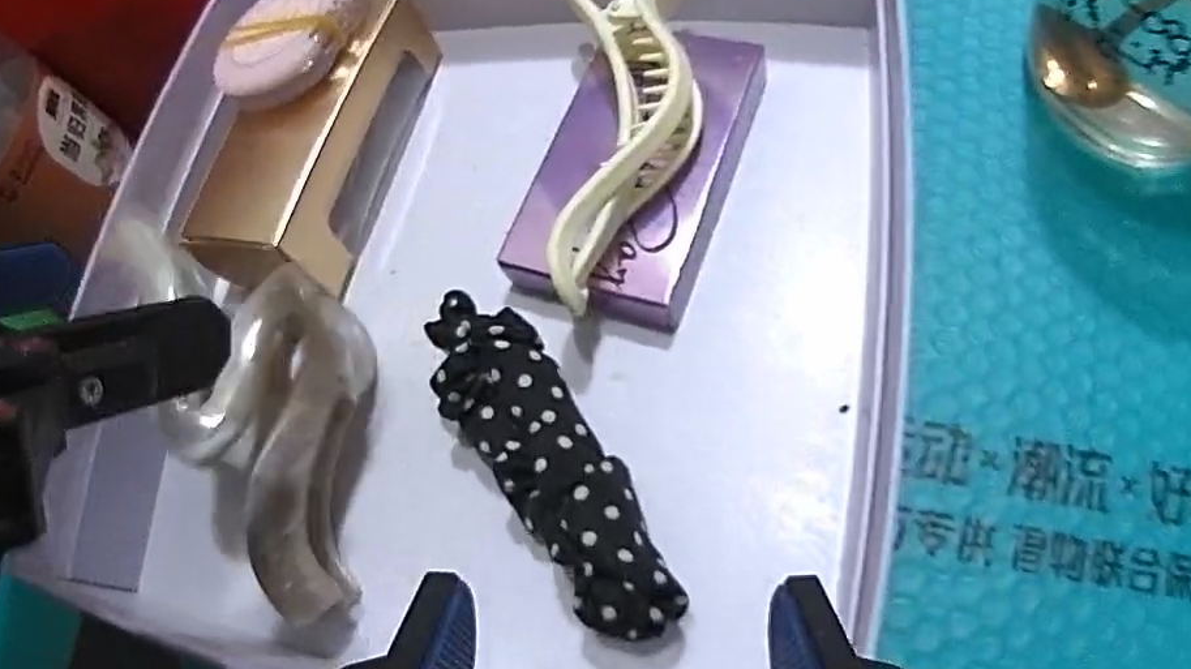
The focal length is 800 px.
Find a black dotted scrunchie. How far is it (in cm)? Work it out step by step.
Pixel: (496, 381)
Opposite edges: (506, 496), (595, 437)
Size in the image = √((595 − 506)² + (496 − 437)²) = 107 px
Real size ≈ 2.6 cm
Depth = focal length × real size ÷ size in the image = 800 × 2.6 ÷ 107 = 19.4 cm
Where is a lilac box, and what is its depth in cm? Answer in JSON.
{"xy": [641, 282], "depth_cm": 20.2}
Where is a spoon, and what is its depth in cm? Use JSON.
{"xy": [1076, 64], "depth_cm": 18.4}
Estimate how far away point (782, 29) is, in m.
0.24
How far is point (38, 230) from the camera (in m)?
0.23
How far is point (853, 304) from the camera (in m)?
0.20
